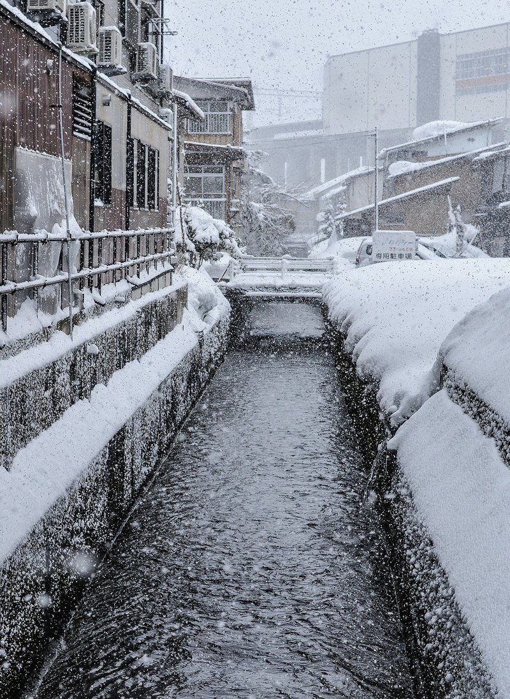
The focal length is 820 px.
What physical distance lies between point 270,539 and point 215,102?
3225cm

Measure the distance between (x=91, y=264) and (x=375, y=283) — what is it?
30.7 ft

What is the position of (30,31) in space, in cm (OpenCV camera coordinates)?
(-215, -305, 783)

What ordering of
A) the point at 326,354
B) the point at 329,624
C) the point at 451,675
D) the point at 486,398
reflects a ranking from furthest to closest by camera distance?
the point at 326,354, the point at 329,624, the point at 486,398, the point at 451,675

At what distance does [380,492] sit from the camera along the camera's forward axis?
8.05 meters

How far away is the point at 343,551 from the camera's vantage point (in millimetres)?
7891

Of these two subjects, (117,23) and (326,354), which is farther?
(326,354)

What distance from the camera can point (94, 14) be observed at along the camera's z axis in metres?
11.1

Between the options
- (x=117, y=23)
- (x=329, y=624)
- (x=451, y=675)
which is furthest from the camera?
(x=117, y=23)

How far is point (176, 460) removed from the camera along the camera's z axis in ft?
36.1

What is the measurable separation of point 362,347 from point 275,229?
3386cm

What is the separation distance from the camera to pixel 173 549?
25.8ft

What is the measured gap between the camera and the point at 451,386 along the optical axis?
6.46 meters

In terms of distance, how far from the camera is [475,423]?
5.48 meters

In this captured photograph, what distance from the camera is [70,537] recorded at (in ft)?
20.3

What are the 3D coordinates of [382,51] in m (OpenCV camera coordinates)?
(11.45, -26.64, 73.12)

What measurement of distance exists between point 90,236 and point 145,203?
688 centimetres

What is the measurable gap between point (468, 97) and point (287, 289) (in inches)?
1965

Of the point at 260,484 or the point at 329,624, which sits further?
the point at 260,484

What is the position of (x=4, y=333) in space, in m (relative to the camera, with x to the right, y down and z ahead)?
(-1.88, -0.12, 6.13)

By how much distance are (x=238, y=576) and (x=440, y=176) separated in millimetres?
42135

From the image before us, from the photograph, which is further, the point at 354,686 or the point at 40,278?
the point at 40,278

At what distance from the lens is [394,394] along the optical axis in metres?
8.10
